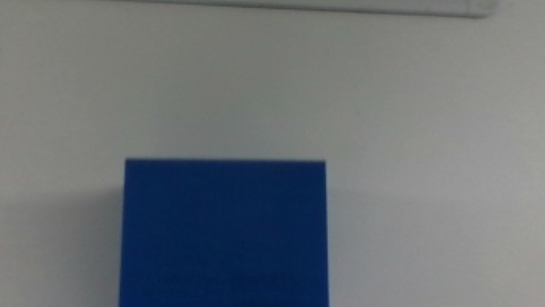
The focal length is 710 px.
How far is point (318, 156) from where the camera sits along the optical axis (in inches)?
9.31

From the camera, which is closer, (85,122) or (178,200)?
(178,200)

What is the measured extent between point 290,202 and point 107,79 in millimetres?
88

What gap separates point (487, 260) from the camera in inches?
9.31

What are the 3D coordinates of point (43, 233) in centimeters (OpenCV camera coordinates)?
(-7.4, 2.6, 23.1)

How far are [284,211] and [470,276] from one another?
8.4cm

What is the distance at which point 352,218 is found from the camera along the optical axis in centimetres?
23.5

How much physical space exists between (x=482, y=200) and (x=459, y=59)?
0.050 m

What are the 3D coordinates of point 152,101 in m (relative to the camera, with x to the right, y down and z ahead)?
(-0.040, -0.017, 0.236)

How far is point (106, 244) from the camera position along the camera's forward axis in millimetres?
230

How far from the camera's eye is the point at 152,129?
23.5 centimetres

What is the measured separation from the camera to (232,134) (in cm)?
23.5

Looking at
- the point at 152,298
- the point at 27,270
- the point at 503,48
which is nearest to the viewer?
the point at 152,298

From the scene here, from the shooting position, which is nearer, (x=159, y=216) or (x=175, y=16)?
(x=159, y=216)

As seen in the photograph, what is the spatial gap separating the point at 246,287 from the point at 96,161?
0.265 ft

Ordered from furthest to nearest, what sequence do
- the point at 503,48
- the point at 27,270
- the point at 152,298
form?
the point at 503,48 > the point at 27,270 > the point at 152,298

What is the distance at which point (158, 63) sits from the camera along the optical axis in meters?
0.239

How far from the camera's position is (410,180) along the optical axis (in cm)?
24.0

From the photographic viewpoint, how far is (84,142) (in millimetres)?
235

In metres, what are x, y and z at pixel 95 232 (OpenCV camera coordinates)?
(-0.057, 0.026, 0.231)

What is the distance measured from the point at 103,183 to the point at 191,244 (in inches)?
2.52

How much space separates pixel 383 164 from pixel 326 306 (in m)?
0.070
